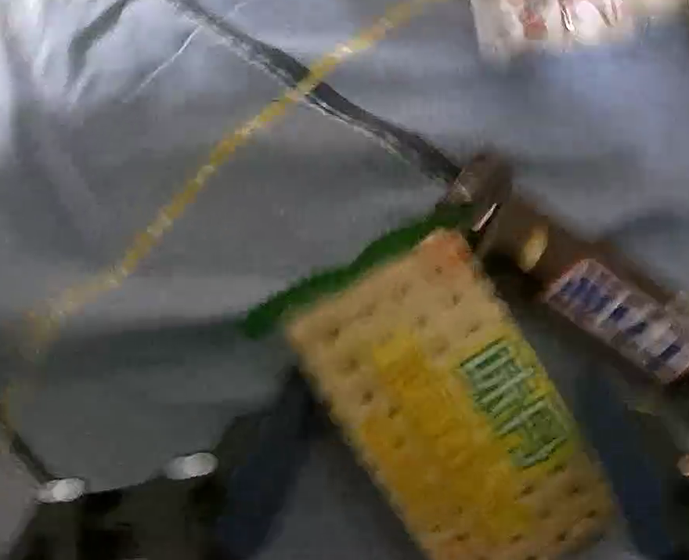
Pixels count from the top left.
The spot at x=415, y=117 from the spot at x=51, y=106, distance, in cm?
Just about 13.4 cm.
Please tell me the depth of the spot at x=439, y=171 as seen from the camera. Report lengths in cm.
The camera is 13.4 cm from the spot at x=439, y=171.
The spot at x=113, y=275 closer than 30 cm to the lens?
yes
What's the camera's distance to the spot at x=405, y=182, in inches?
5.3 in.
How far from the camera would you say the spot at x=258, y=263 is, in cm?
Its depth is about 13.0 cm.
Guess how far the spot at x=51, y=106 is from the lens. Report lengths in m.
Approximately 0.148 m.
